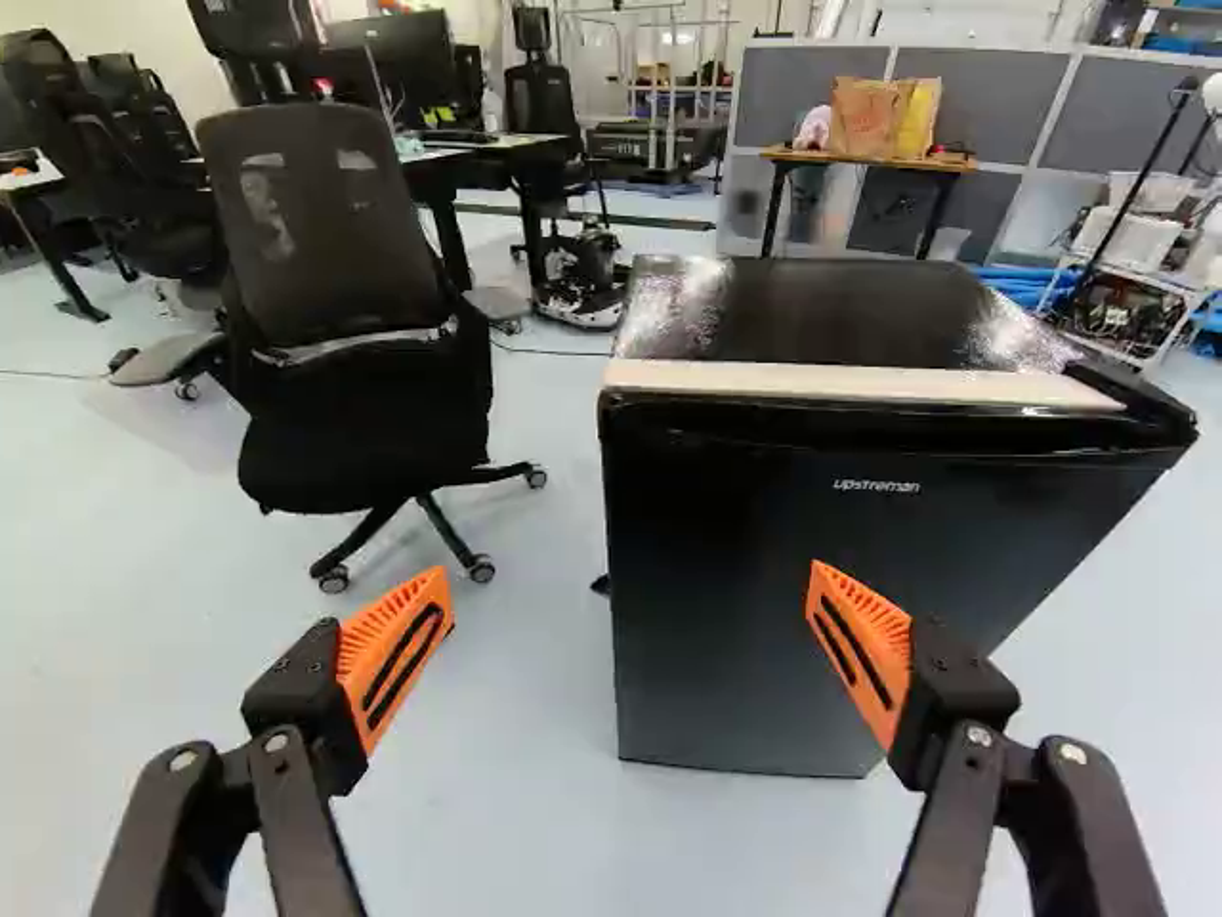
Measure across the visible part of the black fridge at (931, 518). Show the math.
Real size ≈ 45.4 cm
Opposite edges: (608, 515), (1116, 521)
Size in pixels = sqrt((1116 - 608)^2 + (521 - 515)^2) = 508 px
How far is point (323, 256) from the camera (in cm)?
83.7
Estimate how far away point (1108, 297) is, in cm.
205.7
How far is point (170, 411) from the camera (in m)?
1.845
